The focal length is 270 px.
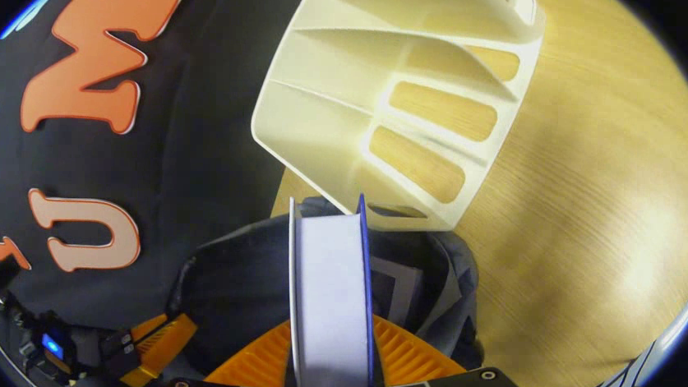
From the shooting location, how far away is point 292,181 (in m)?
0.636

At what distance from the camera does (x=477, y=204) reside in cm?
27.3

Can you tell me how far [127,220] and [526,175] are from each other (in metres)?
0.705

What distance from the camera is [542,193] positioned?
0.687ft

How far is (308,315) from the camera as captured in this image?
0.099m

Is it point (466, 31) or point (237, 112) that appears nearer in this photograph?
point (466, 31)

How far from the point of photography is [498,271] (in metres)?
0.251

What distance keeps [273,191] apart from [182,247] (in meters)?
0.286

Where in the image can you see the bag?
[231, 286]

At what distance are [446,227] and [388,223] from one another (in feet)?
0.296

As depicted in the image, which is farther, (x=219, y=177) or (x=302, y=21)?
(x=219, y=177)

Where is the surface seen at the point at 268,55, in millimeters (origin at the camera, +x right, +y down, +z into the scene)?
(-145, -322, 449)

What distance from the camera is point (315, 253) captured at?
0.112m

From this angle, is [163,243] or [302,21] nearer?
[302,21]

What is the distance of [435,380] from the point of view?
61 mm

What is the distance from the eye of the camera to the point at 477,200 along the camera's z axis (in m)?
0.274

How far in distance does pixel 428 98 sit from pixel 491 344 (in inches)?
14.77

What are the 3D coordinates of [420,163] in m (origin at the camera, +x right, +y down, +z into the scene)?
(0.101, -0.046, 0.334)
